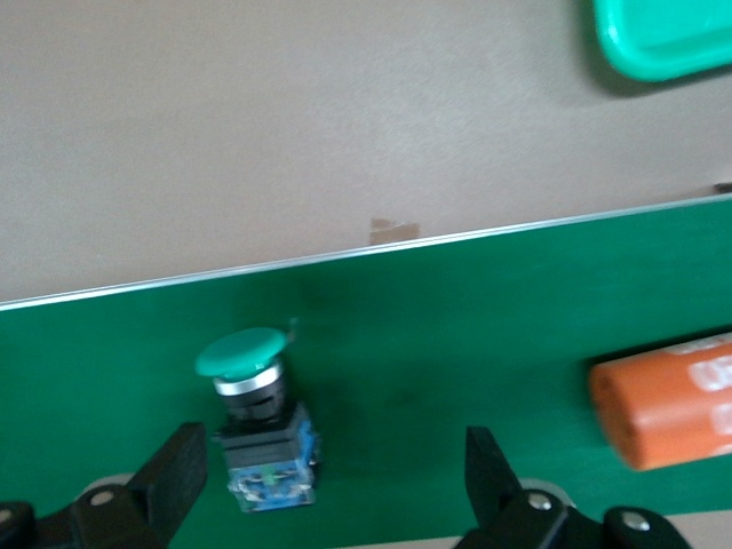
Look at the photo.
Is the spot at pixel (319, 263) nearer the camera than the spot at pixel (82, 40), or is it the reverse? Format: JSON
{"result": "spot at pixel (319, 263)"}
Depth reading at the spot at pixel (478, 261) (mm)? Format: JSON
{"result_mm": 196}
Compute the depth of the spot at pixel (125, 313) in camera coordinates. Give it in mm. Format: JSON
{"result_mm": 208}
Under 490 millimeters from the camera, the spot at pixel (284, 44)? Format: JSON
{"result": true}
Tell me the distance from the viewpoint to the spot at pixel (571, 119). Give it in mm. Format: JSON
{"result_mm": 251}
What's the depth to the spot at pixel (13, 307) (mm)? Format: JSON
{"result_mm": 211}
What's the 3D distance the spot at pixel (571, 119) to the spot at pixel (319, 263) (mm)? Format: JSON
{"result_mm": 170}
